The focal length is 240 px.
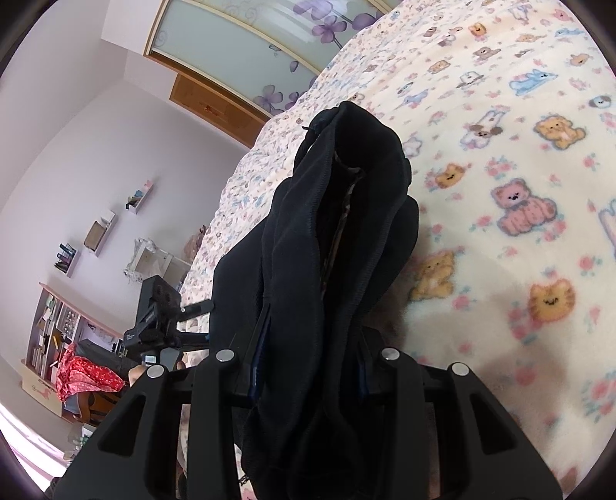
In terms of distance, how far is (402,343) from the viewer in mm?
113

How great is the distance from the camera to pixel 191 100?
104.21 inches

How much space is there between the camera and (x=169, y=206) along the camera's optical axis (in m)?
2.51

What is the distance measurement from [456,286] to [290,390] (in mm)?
93

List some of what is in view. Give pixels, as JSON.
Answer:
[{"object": "black pants", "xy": [339, 231]}]

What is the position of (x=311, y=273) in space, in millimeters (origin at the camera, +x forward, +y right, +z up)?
(94, 1, -9)

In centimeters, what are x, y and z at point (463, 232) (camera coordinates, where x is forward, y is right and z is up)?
(11.0, 8.5, 0.9)

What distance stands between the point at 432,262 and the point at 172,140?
11.685 ft

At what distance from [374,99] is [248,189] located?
60.7 cm

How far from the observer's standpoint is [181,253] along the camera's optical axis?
2495 millimetres

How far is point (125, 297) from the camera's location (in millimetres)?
1957

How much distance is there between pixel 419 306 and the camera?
116 millimetres

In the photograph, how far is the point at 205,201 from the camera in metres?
2.81

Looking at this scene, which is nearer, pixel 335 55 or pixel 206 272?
pixel 206 272

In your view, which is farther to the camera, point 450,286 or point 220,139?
point 220,139

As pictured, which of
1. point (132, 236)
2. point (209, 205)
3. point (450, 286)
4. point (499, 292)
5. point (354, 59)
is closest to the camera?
point (499, 292)

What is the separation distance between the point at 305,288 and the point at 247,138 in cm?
363.6

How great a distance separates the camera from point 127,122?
224.2cm
